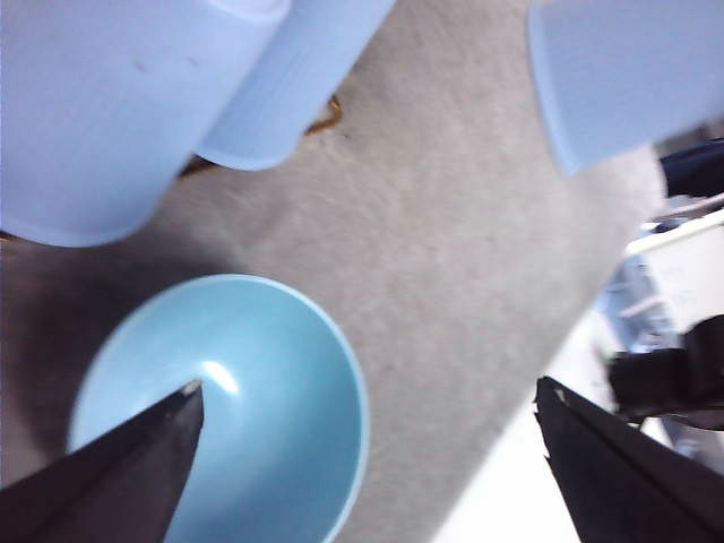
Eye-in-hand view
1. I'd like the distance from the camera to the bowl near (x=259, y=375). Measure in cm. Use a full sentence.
Along the camera's viewing axis, the bowl near (x=259, y=375) is 25 cm out.
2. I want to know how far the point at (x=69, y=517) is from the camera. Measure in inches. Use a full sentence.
The distance from the camera to the point at (x=69, y=517) is 3 in.
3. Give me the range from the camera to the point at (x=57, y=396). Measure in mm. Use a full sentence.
Relative to the camera, the point at (x=57, y=396) sits at a depth of 211 mm.
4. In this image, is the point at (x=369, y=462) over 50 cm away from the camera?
nope
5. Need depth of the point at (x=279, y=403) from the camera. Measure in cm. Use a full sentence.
In camera coordinates, the point at (x=279, y=403) has a depth of 25 cm.
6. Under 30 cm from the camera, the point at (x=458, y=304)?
nope
